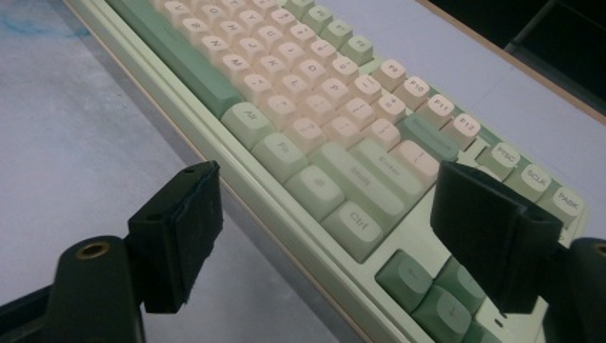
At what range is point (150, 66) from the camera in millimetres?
163

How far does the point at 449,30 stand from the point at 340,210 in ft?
1.145

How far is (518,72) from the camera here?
35.6 cm

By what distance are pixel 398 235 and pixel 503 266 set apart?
0.067 metres

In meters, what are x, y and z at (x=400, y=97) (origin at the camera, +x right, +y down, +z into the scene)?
(0.061, -0.046, 0.194)

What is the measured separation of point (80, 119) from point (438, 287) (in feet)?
0.601

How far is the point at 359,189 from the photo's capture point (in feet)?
0.458

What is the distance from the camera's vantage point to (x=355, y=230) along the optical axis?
0.127m

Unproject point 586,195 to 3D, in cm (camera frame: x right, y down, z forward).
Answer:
(22.7, 1.9, 24.6)

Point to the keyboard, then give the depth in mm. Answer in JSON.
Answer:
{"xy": [315, 107], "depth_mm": 164}

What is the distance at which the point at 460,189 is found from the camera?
0.086m

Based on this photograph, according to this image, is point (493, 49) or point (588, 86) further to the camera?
point (588, 86)

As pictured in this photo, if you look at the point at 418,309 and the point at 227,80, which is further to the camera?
the point at 227,80

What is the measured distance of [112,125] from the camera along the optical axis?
0.157m

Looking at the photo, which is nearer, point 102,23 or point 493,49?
point 102,23

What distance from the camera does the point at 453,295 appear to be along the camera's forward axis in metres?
0.125

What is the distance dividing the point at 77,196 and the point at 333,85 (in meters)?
0.137

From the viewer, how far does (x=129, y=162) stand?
148 mm
